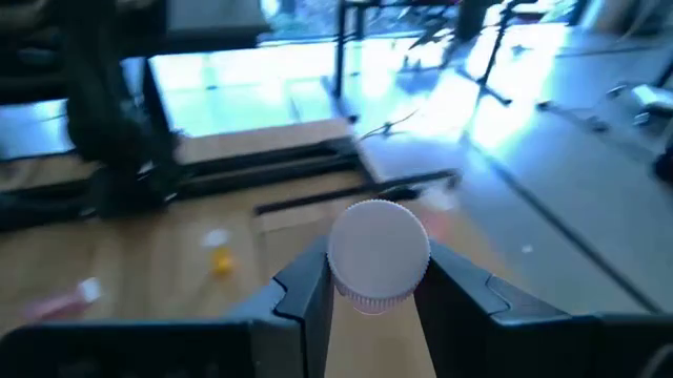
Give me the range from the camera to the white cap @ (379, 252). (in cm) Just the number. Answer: 8.6
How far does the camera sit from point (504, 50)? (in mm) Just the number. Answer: 3631
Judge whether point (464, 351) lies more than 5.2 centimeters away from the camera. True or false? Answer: true
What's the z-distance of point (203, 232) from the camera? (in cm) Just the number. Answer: 49.5
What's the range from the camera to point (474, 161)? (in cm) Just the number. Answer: 215.4
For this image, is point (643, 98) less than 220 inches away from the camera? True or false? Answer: true
